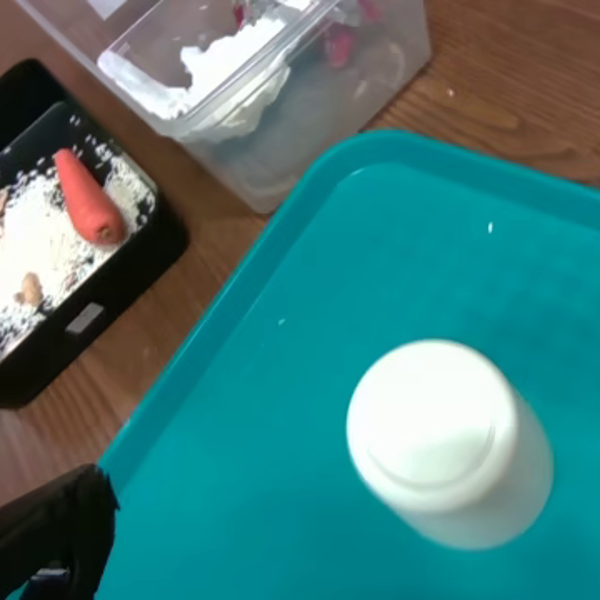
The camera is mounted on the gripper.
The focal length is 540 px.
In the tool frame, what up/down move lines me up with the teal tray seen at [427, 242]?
1.1 in down
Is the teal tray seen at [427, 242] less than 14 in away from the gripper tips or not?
yes
